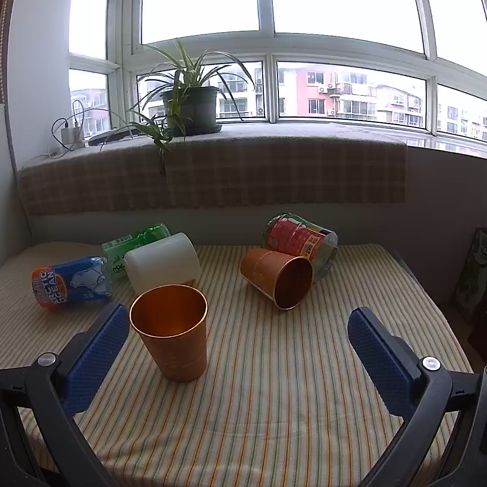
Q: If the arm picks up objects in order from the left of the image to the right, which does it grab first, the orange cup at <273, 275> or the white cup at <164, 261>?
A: the white cup
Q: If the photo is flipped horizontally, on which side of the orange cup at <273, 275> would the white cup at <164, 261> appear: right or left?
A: right
